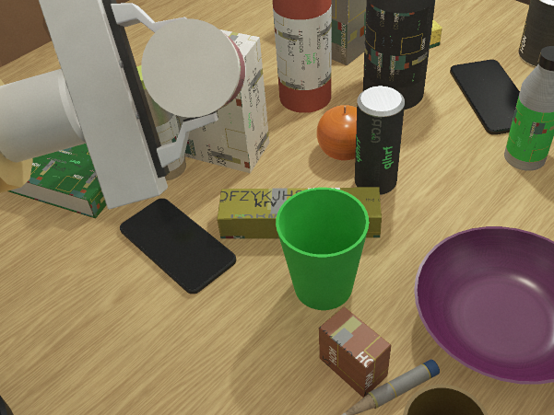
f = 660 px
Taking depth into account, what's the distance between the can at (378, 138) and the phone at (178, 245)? That's roughly 0.26 metres.
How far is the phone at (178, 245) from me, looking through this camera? Looks like 0.77 metres.
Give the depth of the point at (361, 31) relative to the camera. Somewhere near 0.99 metres.
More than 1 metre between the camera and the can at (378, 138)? No.
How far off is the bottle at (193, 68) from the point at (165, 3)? Roughly 0.85 metres.
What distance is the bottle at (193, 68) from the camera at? Roughly 0.38 metres from the viewpoint.
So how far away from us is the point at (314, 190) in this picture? Around 0.68 metres.
